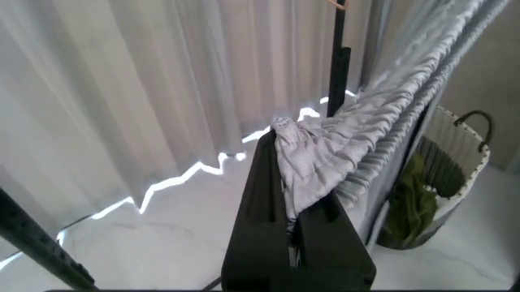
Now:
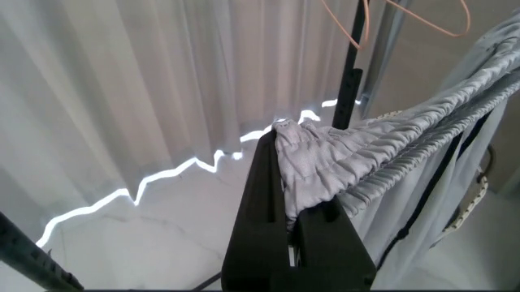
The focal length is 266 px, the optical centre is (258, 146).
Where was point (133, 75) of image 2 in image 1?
[133, 83]
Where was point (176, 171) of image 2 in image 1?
[183, 178]
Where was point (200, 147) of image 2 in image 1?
[204, 151]
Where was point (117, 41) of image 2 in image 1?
[115, 51]
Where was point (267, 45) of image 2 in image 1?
[260, 46]
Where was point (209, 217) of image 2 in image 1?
[217, 218]
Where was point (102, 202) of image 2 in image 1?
[110, 208]
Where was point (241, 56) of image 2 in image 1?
[236, 57]
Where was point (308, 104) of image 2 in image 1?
[306, 102]
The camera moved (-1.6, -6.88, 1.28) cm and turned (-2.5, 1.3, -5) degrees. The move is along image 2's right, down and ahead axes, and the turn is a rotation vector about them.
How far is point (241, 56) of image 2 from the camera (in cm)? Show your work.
In image 1: (236, 57)
Lens distortion: small
With the camera's turn undone = (236, 57) rotated by (2.5, -1.3, 5) degrees = (238, 42)
Parallax in y = 42 - 56 = -14 px
Pixels from centre = 42 - 146 = -104 px
Depth = (focal length × move down - pixels from centre × move ahead) / parallax = (266 × (-6.88) - (-104) × 1.28) / (-14) = (-1830.08 - (-133.12)) / (-14) = -1696.96 / (-14) = 121.2 cm
